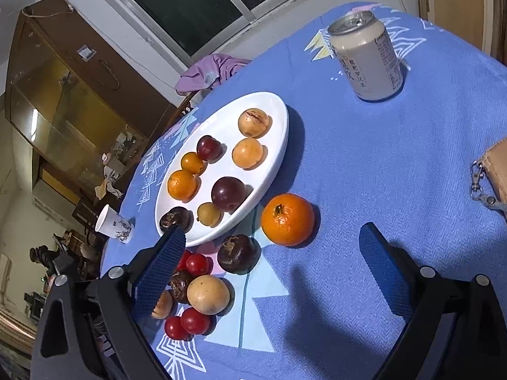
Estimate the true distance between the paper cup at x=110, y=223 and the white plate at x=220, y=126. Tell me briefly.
About 0.328 metres, straight-line.

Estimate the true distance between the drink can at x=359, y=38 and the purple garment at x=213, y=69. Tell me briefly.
About 1.003 metres, straight-line.

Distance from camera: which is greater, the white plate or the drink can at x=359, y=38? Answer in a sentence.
The farther one is the white plate.

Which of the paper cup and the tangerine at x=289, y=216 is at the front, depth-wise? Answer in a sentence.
The tangerine is closest.

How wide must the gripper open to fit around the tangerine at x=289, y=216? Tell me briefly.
Best guess: 0.043 metres.

